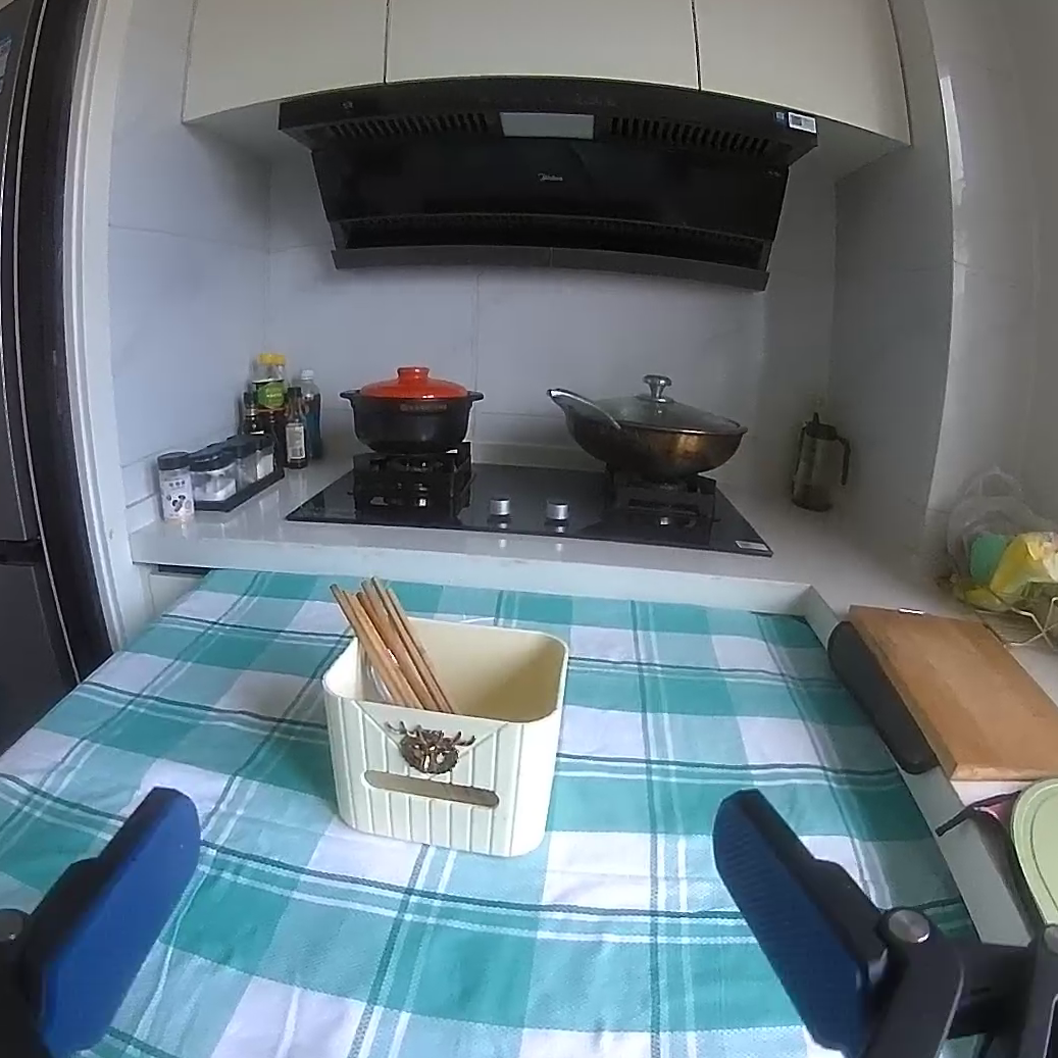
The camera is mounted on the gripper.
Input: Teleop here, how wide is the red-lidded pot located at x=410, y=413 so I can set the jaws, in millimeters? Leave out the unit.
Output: 204
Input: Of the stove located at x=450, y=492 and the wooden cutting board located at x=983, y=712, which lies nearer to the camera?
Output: wooden cutting board
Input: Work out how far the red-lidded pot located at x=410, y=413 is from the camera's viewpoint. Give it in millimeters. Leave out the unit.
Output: 1005
